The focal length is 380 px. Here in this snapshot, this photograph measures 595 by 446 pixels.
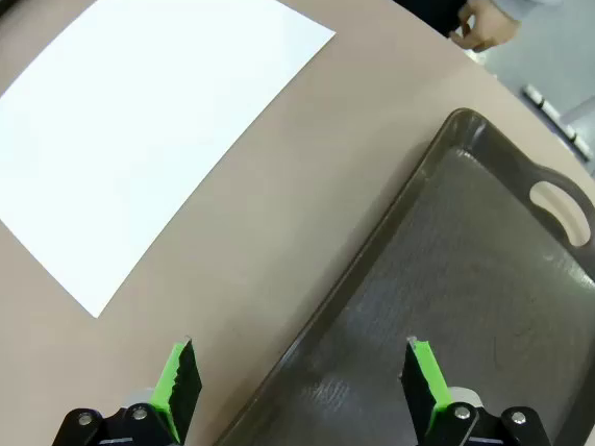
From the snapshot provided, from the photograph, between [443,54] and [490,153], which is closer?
[490,153]

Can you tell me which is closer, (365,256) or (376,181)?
(365,256)

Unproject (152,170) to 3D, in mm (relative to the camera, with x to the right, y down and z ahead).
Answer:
(-104, -38, 256)

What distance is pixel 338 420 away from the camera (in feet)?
0.761

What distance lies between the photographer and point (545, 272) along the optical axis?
0.278 metres

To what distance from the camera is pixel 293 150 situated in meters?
0.273

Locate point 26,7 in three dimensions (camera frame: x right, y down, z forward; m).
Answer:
(-0.284, -0.230, 0.272)

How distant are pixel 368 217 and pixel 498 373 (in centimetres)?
16.5

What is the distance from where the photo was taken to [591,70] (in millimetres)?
1654

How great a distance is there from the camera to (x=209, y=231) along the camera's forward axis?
25.3cm

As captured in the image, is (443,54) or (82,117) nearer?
(82,117)

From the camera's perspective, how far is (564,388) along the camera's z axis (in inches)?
10.17

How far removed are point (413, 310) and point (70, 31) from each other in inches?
14.92

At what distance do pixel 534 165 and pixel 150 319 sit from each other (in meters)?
0.322

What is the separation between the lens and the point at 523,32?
5.254 feet

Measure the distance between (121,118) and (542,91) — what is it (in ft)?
6.386

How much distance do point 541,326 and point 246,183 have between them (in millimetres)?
271

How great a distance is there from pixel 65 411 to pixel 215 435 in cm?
11.4

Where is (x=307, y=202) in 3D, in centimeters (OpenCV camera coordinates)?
(0.7, -1.4, 26.7)

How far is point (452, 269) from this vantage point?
0.872 ft

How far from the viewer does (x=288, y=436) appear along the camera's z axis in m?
0.226
